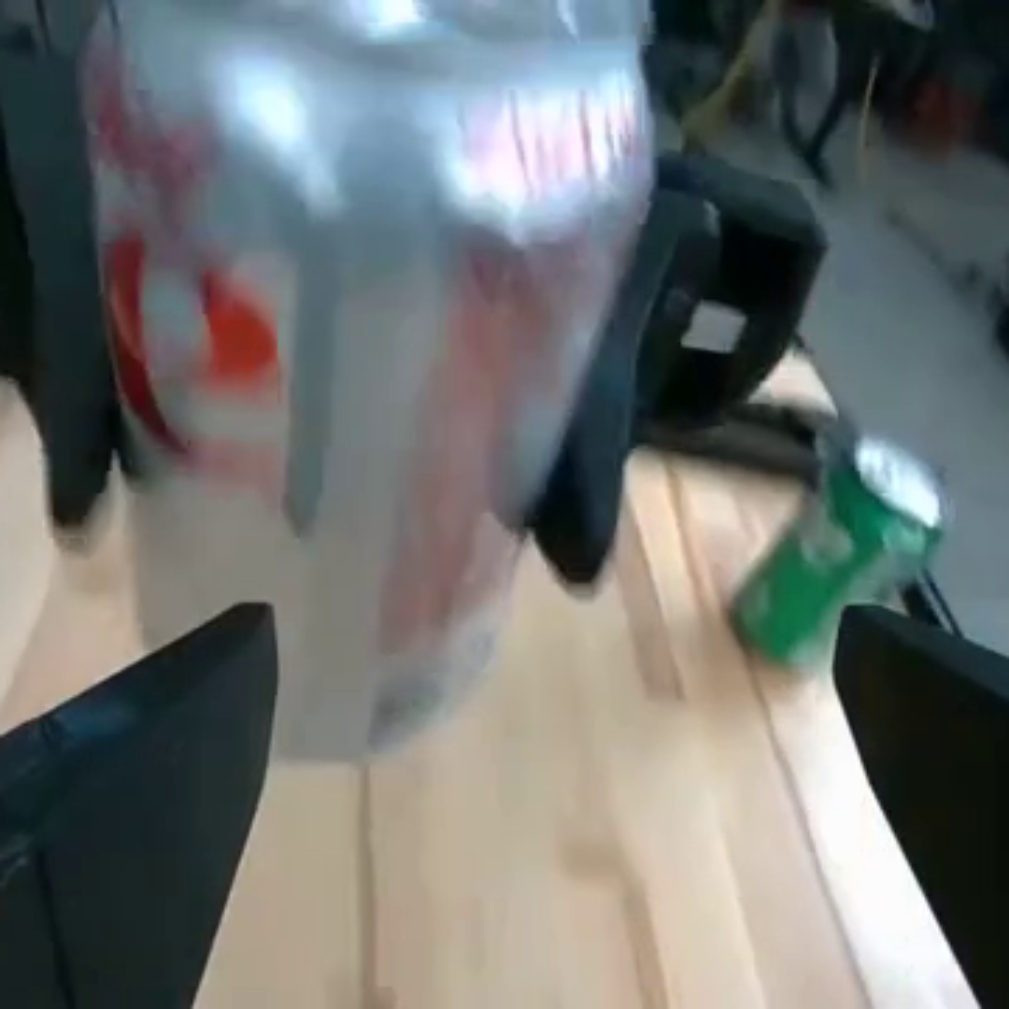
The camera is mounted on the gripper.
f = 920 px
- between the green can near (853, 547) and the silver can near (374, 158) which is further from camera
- The green can
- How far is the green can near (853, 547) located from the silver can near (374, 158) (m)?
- 0.413 m
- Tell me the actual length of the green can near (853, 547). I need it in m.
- 0.127 m
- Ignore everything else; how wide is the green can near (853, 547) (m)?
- 0.055 m
